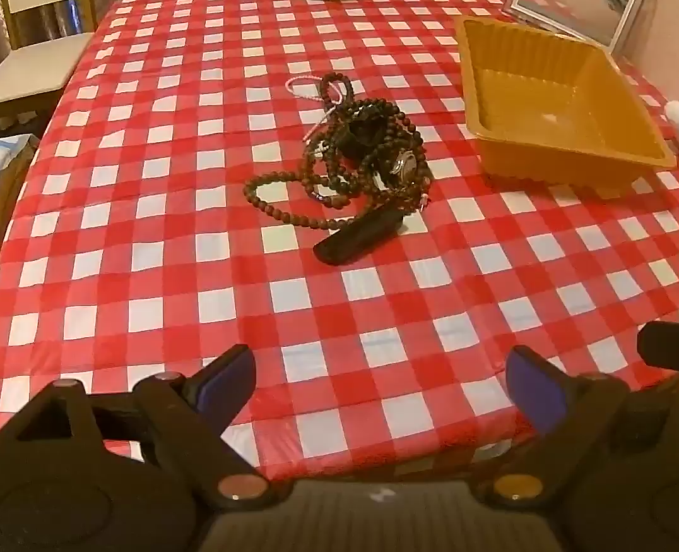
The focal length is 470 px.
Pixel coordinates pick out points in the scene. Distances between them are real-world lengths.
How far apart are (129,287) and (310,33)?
454 millimetres

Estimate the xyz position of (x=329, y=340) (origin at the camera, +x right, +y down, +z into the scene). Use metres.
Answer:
(-0.007, 0.044, 0.325)

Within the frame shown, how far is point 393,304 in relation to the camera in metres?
0.345

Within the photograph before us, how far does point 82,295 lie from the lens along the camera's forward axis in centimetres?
33.4

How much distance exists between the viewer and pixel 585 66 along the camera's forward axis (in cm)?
51.9

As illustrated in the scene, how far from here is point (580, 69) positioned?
1.728 ft

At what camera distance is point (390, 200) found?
0.404 meters

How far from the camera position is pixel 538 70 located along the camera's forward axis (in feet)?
1.778

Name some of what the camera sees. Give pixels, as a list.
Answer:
- empty tray (634,153)

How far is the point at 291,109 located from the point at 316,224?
6.93 inches

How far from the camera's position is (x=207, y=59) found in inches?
21.69

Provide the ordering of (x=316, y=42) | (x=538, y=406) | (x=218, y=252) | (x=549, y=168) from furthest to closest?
(x=316, y=42), (x=549, y=168), (x=218, y=252), (x=538, y=406)

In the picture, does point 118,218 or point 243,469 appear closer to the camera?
point 243,469

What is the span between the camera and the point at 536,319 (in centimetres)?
33.5

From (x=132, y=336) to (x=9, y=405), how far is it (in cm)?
11.6

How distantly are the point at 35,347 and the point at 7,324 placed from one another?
41mm

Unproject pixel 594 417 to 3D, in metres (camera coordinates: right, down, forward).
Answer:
(0.046, 0.027, 0.075)

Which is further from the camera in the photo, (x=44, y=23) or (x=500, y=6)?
(x=44, y=23)
